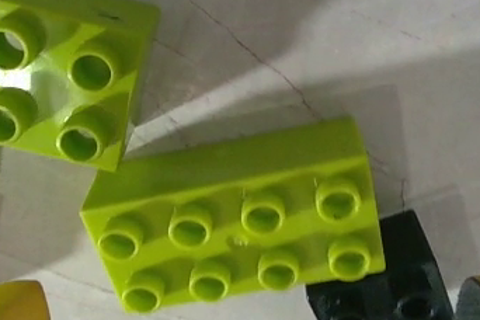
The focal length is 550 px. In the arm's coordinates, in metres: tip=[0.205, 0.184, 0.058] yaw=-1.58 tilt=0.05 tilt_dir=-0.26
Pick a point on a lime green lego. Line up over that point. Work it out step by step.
Lime green lego: at (230, 233)
Where the gripper would land: (251, 219)
Offset right in the image ≈ -0.004 m
Offset up in the image ≈ -0.007 m
Image right, in the arm's axes = (cos(yaw), sin(yaw)) = (cos(-1.58), sin(-1.58)) = (-0.009, -1.000)
Image up, in the arm's axes = (-sin(yaw), cos(yaw)) = (1.000, -0.009)
Move = offset right * image right + offset up * image up = -0.004 * (-0.009, -1.000) + (-0.007) * (1.000, -0.009) = (-0.007, 0.004) m
Target = tip + move = (0.205, 0.184) + (-0.007, 0.004) = (0.198, 0.188) m
Distance to move = sqrt((-0.007)^2 + 0.004^2) = 0.008 m
Already lined up (within 0.02 m)? 0.008 < 0.02, so yes
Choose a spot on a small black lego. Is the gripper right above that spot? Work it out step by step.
Small black lego: at (392, 303)
Where the gripper would land: (251, 219)
Offset right in the image ≈ 0.033 m
Offset up in the image ≈ -0.027 m
Image right, in the arm's axes = (cos(yaw), sin(yaw)) = (cos(-1.58), sin(-1.58)) = (-0.009, -1.000)
Image up, in the arm's axes = (-sin(yaw), cos(yaw)) = (1.000, -0.009)
Move = offset right * image right + offset up * image up = 0.033 * (-0.009, -1.000) + (-0.027) * (1.000, -0.009) = (-0.027, -0.033) m
Target = tip + move = (0.205, 0.184) + (-0.027, -0.033) = (0.178, 0.151) m
Distance to move = sqrt((-0.027)^2 + (-0.033)^2) = 0.043 m
Lined up (within 0.02 m)? 0.043 >= 0.02, so no
